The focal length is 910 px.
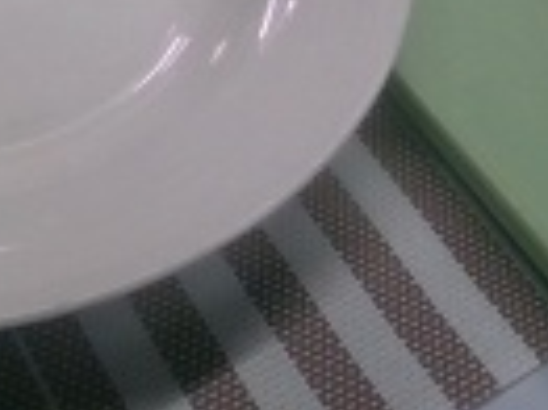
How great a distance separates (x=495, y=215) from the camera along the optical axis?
206mm

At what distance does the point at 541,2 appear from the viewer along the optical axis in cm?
24.3

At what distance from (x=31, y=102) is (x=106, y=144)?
0.076 feet

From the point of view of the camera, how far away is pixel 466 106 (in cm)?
22.3

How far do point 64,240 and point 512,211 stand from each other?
9.9cm

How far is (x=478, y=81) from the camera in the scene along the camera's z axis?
0.746ft

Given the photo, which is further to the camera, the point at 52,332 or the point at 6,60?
the point at 6,60

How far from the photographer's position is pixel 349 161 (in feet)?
0.696

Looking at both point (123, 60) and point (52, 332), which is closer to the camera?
point (52, 332)

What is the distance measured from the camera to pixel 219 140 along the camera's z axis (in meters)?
0.176

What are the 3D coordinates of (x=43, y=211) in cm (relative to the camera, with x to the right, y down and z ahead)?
(-4.3, 0.1, 16.6)

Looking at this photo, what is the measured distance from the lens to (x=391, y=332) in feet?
0.627

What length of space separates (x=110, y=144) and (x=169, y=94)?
0.019 m

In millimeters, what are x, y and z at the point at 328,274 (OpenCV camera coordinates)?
(11, 15, 196)

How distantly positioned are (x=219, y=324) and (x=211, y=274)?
11mm

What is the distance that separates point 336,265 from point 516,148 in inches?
2.19

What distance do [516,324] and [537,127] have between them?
53 mm

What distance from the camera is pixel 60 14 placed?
21.3 centimetres

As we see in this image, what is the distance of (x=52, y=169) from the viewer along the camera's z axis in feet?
0.615

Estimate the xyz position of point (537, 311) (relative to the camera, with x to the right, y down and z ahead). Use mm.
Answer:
(56, 23, 199)
